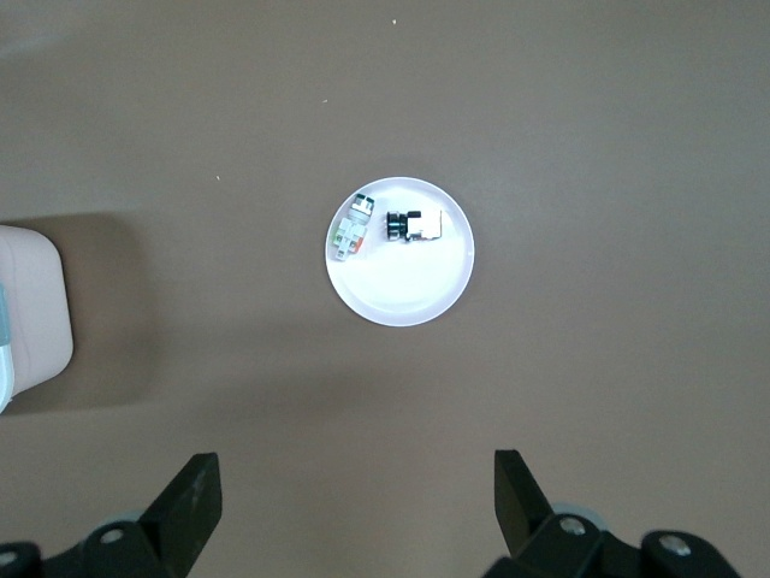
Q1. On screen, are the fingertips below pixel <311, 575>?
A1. No.

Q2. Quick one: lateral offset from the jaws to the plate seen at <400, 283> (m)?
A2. Something like 0.030 m to the right.

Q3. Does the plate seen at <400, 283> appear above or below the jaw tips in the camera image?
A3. The plate seen at <400, 283> appears above the jaw tips in the camera image.

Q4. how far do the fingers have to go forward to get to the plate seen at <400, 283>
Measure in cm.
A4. 43.6 cm forward.

